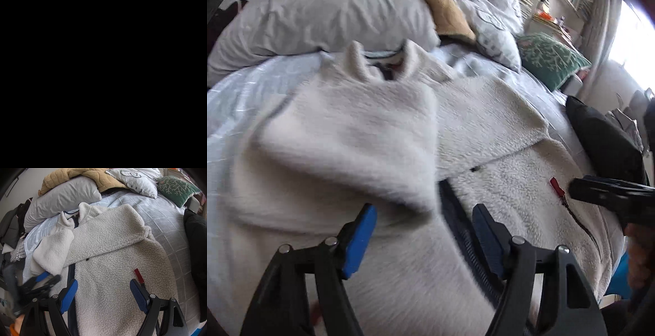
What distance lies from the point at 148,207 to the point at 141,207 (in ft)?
0.139

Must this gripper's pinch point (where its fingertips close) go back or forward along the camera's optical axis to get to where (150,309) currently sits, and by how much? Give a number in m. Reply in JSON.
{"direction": "back", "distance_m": 0.076}

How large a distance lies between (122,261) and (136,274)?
0.163ft

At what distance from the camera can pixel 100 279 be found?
0.670 ft

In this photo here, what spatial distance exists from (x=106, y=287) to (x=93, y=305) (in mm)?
58

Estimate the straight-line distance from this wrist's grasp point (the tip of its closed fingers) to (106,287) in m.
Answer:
0.072

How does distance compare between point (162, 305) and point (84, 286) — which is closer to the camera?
point (162, 305)

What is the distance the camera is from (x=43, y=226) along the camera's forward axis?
0.425 metres

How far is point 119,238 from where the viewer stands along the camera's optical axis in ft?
0.757

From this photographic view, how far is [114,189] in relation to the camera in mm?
417

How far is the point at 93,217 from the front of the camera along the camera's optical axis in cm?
32.9

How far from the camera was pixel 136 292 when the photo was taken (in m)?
0.090

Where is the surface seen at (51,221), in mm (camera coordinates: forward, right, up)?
(415, -356, 245)

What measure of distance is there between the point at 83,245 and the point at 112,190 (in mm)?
491

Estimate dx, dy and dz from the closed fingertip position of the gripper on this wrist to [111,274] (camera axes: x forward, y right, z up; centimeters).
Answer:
(7.3, 1.8, -0.5)

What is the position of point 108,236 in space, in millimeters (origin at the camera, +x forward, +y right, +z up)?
(247, 14, 67)

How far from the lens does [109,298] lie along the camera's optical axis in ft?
0.577

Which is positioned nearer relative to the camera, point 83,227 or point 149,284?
point 149,284

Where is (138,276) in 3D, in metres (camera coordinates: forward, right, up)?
(0.175, 0.083, -0.046)

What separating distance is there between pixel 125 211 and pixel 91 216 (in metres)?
0.159

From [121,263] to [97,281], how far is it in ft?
0.256

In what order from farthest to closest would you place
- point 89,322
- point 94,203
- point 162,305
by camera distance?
point 94,203, point 89,322, point 162,305

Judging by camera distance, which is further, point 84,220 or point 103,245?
point 84,220

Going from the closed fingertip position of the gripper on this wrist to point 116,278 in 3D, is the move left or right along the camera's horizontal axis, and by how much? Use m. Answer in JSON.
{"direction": "right", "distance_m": 0.031}

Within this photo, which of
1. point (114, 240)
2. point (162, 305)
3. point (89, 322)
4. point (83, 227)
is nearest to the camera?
point (162, 305)

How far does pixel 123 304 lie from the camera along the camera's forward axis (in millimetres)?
160

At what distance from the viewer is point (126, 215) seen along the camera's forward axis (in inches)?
10.05
